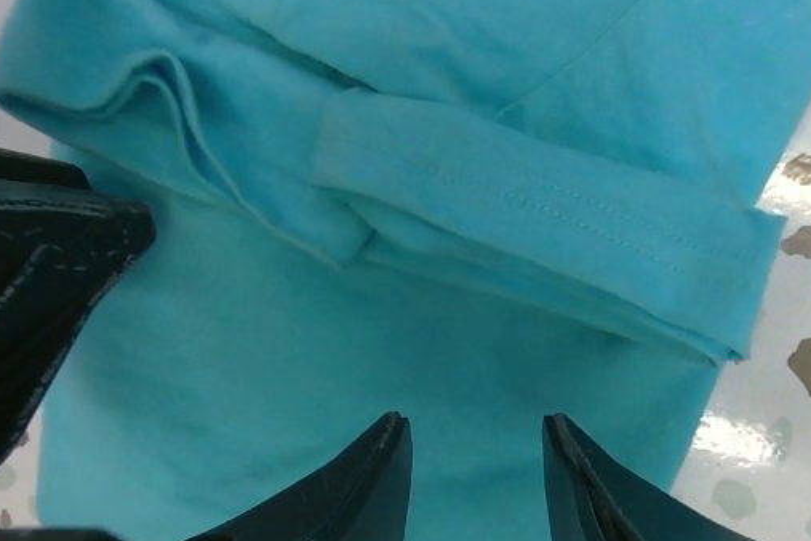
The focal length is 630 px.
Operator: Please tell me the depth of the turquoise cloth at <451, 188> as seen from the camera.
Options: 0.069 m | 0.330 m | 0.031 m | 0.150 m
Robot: 0.150 m
